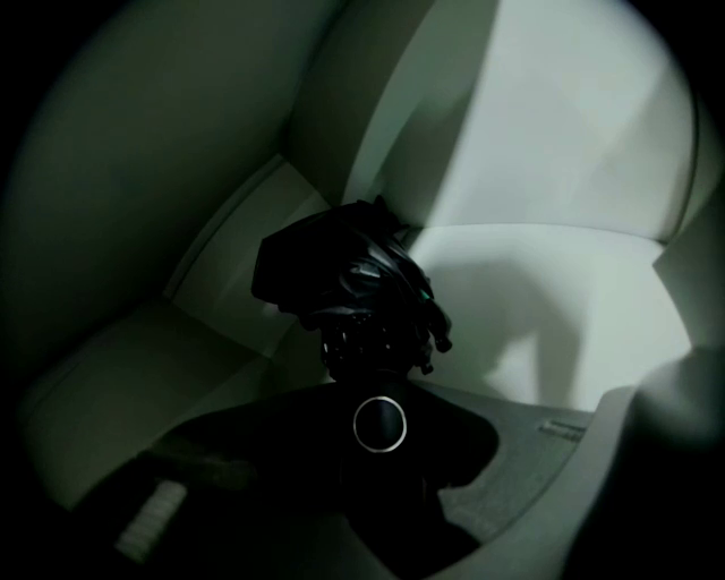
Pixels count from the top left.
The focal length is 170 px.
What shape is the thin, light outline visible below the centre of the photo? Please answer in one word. Circle
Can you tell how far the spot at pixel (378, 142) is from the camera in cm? 12.8cm
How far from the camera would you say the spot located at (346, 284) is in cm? 8.7cm
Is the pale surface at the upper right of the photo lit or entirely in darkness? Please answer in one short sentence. The pale surface is lit.
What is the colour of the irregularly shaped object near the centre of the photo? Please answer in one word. Black
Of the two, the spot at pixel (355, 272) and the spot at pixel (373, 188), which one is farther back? the spot at pixel (373, 188)
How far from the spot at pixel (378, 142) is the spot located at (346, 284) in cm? 14.2cm
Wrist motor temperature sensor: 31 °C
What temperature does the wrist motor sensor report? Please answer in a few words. 31 °C
